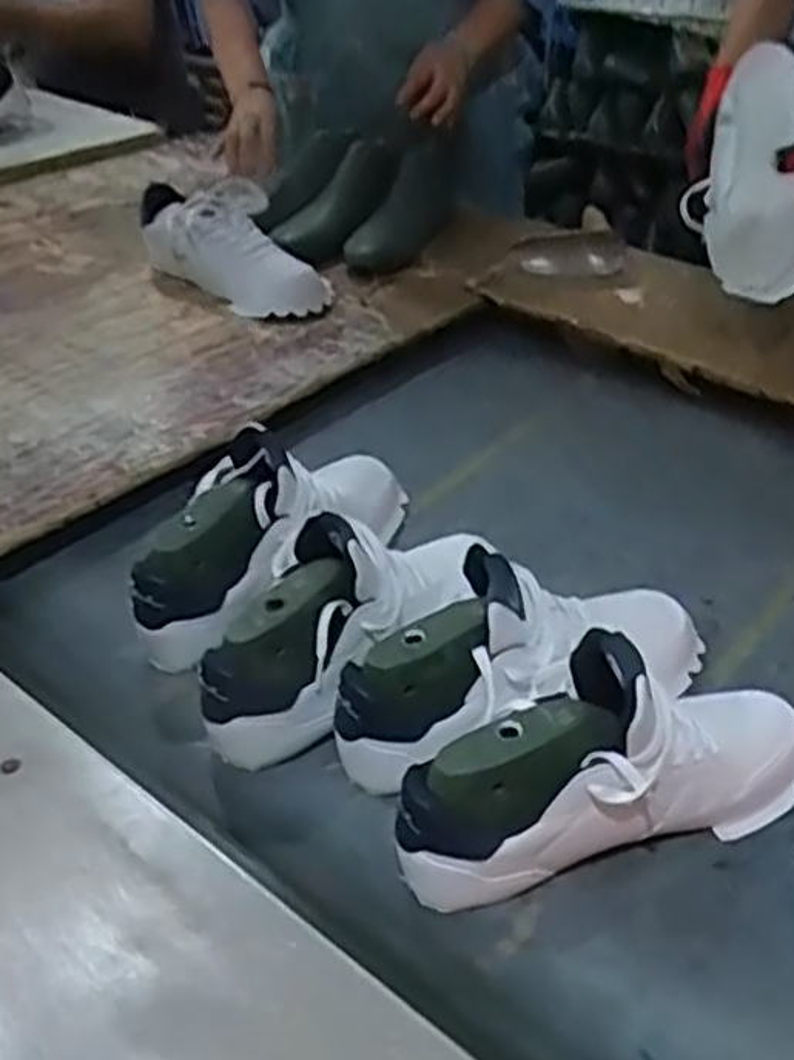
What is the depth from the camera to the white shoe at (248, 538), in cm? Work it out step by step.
Opposite edges: (136, 630), (390, 468)
Actual size across the line of sight ~ 24.2 cm
Size in pixels = sqrt((390 - 136)**2 + (630 - 468)**2) = 301 px
Focal length ~ 990 px
Distance from the camera = focal length * actual size / size in pixels = 990 * 24.2 / 301 = 79.6 cm
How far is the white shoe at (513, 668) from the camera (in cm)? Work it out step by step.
Opposite edges: (334, 737), (689, 614)
Actual size across the line of sight ~ 25.8 cm
Size in pixels = sqrt((689 - 334)**2 + (737 - 614)**2) = 376 px
Distance from the camera = focal length * actual size / size in pixels = 990 * 25.8 / 376 = 67.9 cm
